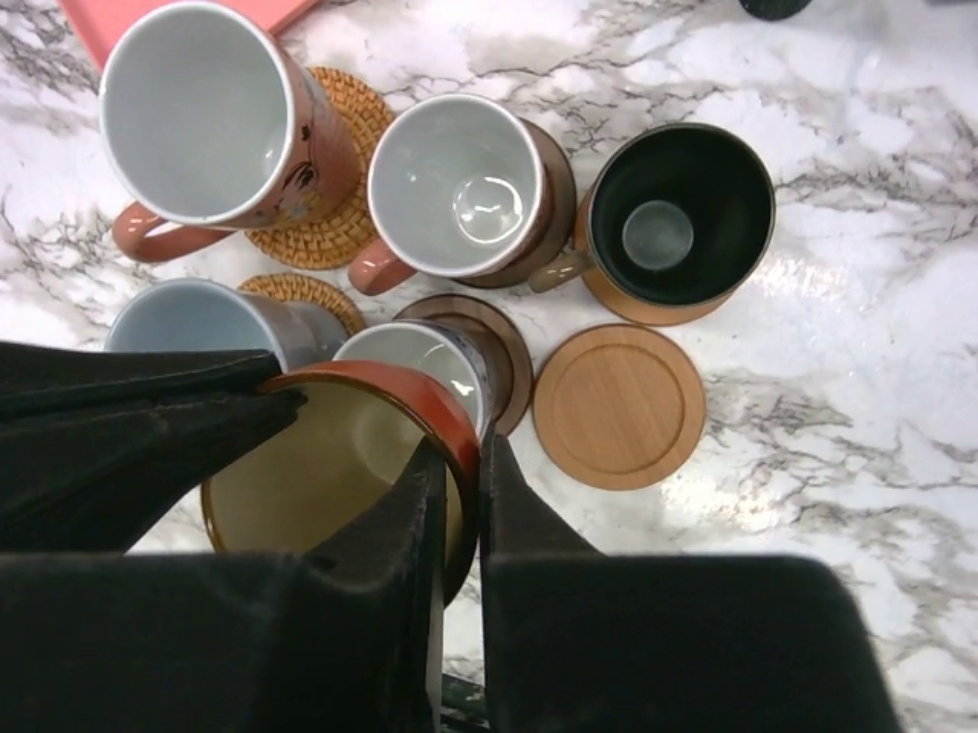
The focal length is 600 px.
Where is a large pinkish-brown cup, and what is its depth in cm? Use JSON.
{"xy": [225, 138], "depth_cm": 28.8}
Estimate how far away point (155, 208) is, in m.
0.23
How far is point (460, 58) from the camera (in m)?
0.31
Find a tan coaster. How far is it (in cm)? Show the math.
Location: (619, 403)
Endpoints: (534, 407), (705, 407)
Size in the image = 705 − 534 = 171 px
Actual size ≈ 8.9 cm
Depth = focal length × actual size ÷ size in the image = 600 × 8.9 ÷ 171 = 31.2 cm
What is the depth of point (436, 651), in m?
0.08
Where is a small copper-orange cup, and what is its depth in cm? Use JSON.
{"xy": [307, 481], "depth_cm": 16.3}
